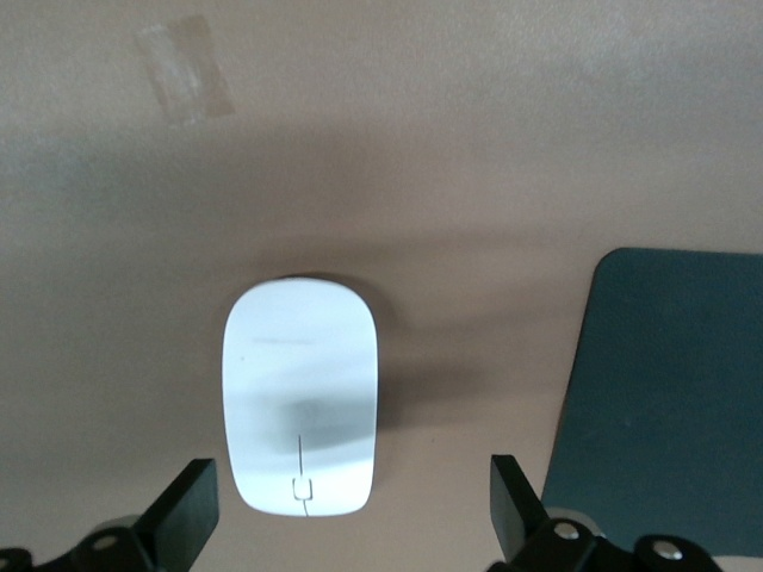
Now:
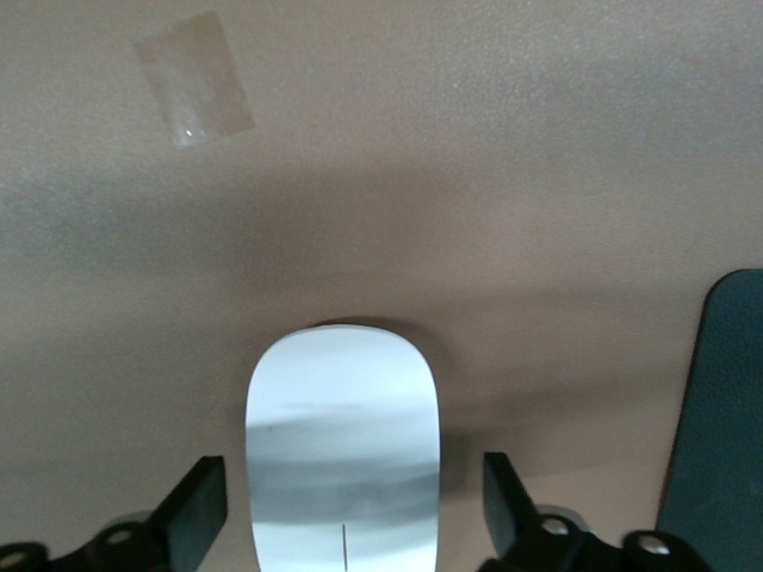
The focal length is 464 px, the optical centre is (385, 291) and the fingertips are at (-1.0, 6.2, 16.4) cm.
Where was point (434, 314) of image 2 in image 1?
[379, 271]
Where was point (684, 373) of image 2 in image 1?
[578, 329]
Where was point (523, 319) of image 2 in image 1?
[450, 280]
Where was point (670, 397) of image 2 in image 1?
[566, 348]
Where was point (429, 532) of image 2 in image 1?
[367, 451]
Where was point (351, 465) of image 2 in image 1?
[307, 391]
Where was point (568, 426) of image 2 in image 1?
[484, 369]
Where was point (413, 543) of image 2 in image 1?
[353, 458]
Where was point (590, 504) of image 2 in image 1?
[501, 435]
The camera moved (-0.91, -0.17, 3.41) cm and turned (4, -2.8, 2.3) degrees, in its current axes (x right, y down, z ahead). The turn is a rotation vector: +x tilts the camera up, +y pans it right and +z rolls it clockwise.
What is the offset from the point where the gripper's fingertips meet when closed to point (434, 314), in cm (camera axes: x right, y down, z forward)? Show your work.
Match in image 1: (379, 271)
Lens distortion: small
Corrected for the turn = (379, 271) rotated by (-4, 2.8, -2.3) degrees = (402, 303)
Disparity in x = 402 - 434 = -32 px
Pixels from centre = 402 - 385 = 17 px
Depth = (focal length × move right - pixels from centre × move ahead) / disparity = (464 × (-0.91) - 17 × 3.41) / (-32) = (-422.24 - 57.97) / (-32) = -480.21 / (-32) = 15.0 cm
Right of the camera = (x - centre x) × depth / focal length = (434 - 385) × 15.0 / 464 = 1.6 cm
Down from the camera = (y - centre y) × depth / focal length = (314 - 291) × 15.0 / 464 = 0.7 cm
Offset = (right, down, depth) - fingertips = (1.6, 0.7, 15.0) - (-1.0, 6.2, 16.4) = (2.6, -5.5, -1.4) cm
Between the fingers? no
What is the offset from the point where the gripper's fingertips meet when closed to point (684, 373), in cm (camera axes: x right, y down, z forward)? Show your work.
Match in image 1: (578, 329)
Lens distortion: small
Corrected for the turn = (578, 329) rotated by (-4, 2.8, -2.3) degrees = (609, 355)
Disparity in x = 609 - 684 = -75 px
Pixels from centre = 609 - 385 = 224 px
Depth = (focal length × move right - pixels from centre × move ahead) / disparity = (464 × (-0.91) - 224 × 3.41) / (-75) = (-422.24 - 763.84) / (-75) = -1186.08 / (-75) = 15.8 cm
Right of the camera ≈ 10.3 cm
Down from the camera ≈ 2.9 cm
Offset = (right, down, depth) - fingertips = (10.3, 2.9, 15.8) - (-1.0, 6.2, 16.4) = (11.3, -3.3, -0.6) cm
Between the fingers? no
